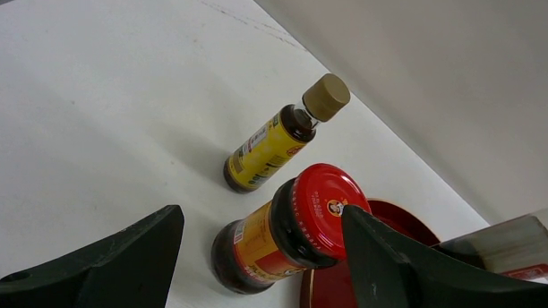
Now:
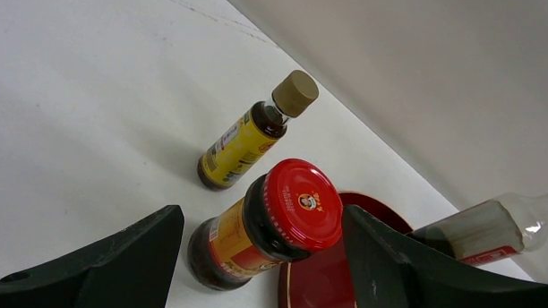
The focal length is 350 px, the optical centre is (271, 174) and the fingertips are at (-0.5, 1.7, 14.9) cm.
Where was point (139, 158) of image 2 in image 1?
[166, 158]
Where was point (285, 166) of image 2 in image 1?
[314, 171]
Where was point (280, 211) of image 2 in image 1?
[308, 217]
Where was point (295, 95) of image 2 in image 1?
[326, 98]
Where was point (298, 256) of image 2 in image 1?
[325, 263]
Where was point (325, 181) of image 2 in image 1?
[354, 188]
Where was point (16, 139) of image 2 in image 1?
[51, 135]
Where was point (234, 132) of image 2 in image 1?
[262, 135]
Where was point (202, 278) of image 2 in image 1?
[225, 280]
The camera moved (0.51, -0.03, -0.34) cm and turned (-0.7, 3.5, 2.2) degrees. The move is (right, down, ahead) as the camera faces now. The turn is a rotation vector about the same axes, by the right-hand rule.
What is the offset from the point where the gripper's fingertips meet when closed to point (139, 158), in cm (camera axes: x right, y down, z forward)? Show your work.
Match in image 1: (166, 158)
Lens distortion: small
With the camera's turn undone = (166, 158) rotated by (0.7, -3.5, -2.2) degrees = (142, 158)
Shift in x = 142 − 139 = 3 px, too small to triangulate
Estimated depth ≈ 32.6 cm
Right of the camera = (x − centre x) × depth ÷ focal length = (139 − 271) × 32.6 ÷ 350 = -12.3 cm
Down from the camera = (y − centre y) × depth ÷ focal length = (158 − 174) × 32.6 ÷ 350 = -1.5 cm
Offset = (right, down, depth) − fingertips = (-12.3, -1.5, 32.6) − (-0.5, 1.7, 14.9) = (-11.8, -3.2, 17.7) cm
Between the fingers? no
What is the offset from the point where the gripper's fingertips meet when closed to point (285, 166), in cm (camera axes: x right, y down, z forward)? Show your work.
Match in image 1: (314, 171)
Lens distortion: small
With the camera's turn undone = (314, 171) rotated by (0.7, -3.5, -2.2) degrees = (292, 166)
Shift in x = 292 − 285 = 7 px, too small to triangulate
Estimated depth ≈ 23.6 cm
Right of the camera = (x − centre x) × depth ÷ focal length = (285 − 271) × 23.6 ÷ 350 = 0.9 cm
Down from the camera = (y − centre y) × depth ÷ focal length = (166 − 174) × 23.6 ÷ 350 = -0.5 cm
Offset = (right, down, depth) − fingertips = (0.9, -0.5, 23.6) − (-0.5, 1.7, 14.9) = (1.4, -2.2, 8.7) cm
Between the fingers? no
